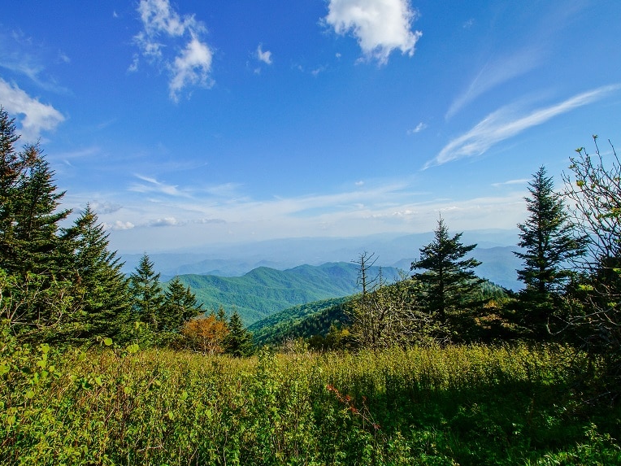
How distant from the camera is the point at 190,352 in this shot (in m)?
17.8

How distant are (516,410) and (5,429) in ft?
27.0

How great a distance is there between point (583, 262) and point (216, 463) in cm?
769

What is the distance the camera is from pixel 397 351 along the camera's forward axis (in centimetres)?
1066

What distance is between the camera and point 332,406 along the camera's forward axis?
5.94m

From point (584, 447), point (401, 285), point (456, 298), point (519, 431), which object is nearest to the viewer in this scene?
point (584, 447)

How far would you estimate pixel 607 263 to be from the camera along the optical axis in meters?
5.44

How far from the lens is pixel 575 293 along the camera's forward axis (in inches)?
271

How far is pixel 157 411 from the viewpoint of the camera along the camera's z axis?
171 inches

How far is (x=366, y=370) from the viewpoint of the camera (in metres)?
8.60

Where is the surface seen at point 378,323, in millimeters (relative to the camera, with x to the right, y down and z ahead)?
(3941, 5223, 16565)

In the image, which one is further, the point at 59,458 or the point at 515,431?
the point at 515,431

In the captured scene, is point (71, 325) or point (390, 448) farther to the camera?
point (71, 325)

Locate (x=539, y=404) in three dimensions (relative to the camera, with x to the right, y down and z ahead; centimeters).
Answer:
(458, 343, 571)

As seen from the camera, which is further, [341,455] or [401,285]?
[401,285]

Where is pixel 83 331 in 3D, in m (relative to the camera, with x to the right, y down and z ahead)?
(-15.76, 6.84, 20.04)

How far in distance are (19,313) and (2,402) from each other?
15.3m

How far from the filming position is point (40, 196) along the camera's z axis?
17.6 metres

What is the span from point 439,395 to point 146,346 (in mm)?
8196

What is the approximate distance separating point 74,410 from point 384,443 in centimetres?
481

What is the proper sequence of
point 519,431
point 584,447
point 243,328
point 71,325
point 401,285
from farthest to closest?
point 243,328 > point 401,285 > point 71,325 > point 519,431 > point 584,447

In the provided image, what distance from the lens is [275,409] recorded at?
420cm

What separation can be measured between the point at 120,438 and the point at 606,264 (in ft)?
28.7
